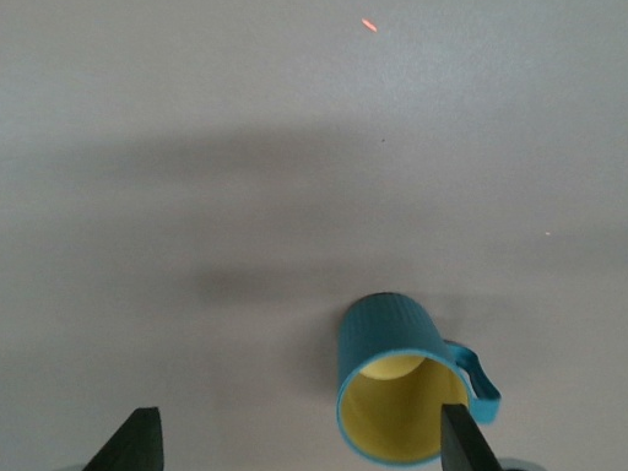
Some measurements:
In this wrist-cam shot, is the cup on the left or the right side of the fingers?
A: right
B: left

A

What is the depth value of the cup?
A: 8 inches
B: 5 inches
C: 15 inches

C

